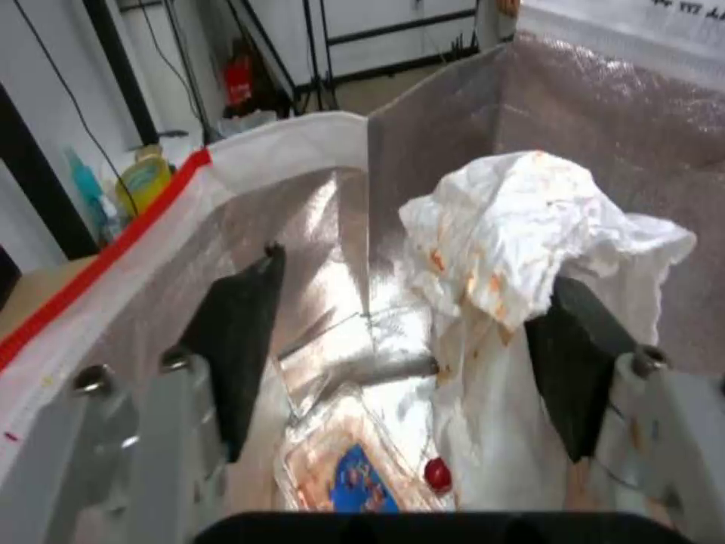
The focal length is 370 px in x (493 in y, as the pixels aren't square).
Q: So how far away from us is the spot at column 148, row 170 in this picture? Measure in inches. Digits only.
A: 36.1
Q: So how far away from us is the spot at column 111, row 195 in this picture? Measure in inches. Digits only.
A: 35.6
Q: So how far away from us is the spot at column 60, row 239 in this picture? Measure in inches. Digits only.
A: 28.6
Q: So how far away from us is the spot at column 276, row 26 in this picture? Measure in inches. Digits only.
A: 101.1
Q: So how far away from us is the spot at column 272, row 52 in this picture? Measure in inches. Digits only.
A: 99.4
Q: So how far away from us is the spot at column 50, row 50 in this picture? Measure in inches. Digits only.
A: 34.7
